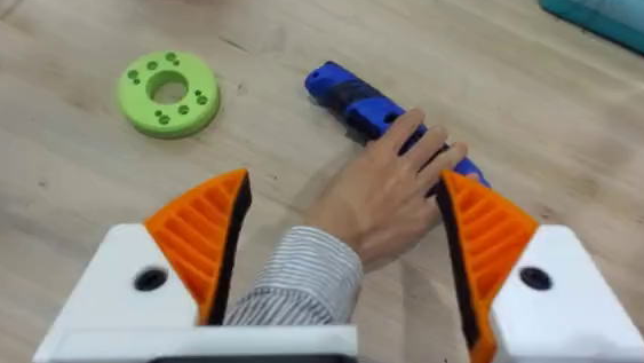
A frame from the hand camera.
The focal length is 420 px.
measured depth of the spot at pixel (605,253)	42.2cm
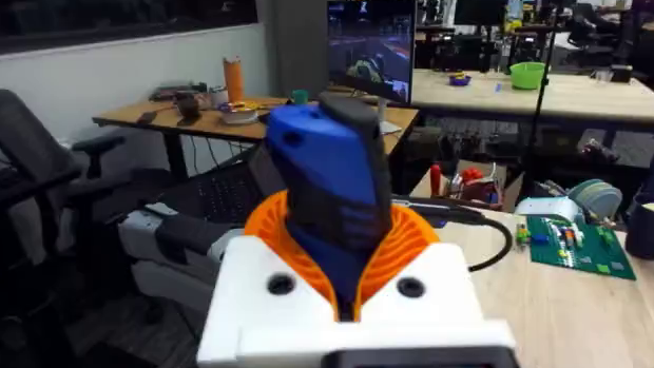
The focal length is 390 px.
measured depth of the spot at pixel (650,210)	62.6cm
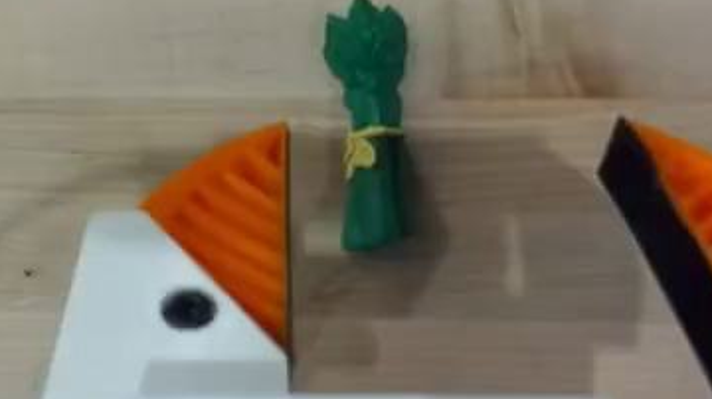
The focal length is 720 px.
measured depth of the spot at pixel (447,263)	27.5cm
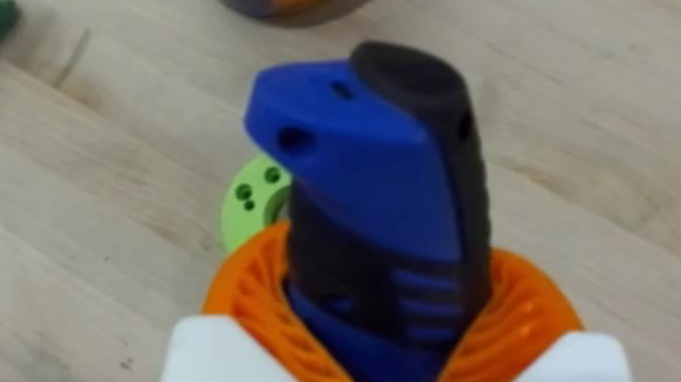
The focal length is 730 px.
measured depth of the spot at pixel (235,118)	45.4cm
